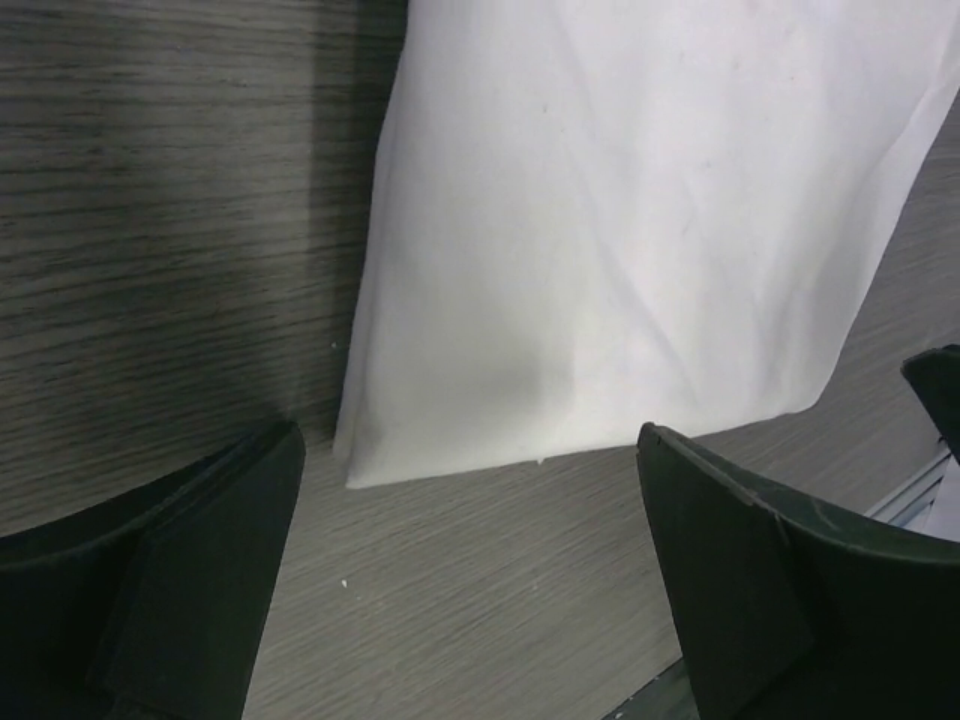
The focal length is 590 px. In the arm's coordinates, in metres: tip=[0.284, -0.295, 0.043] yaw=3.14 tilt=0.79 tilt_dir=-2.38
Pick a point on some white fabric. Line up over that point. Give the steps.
White fabric: pixel (638, 198)
Where the gripper would land: (447, 421)
Offset right in the image ≈ 0.062 m
Offset up in the image ≈ 0.055 m
Image right, in the arm's axes = (cos(yaw), sin(yaw)) = (cos(3.14), sin(3.14)) = (-1.000, 0.002)
Image up, in the arm's axes = (-sin(yaw), cos(yaw)) = (-0.002, -1.000)
Move = offset right × image right + offset up × image up = 0.062 × (-1.000, 0.002) + 0.055 × (-0.002, -1.000) = (-0.062, -0.055) m
Goal = tip + move = (0.284, -0.295) + (-0.062, -0.055) = (0.222, -0.350) m
Length of the move = √((-0.062)² + (-0.055)²) = 0.083 m
Lined up to begin with (within 0.02 m)? 0.083 ≥ 0.02, so no
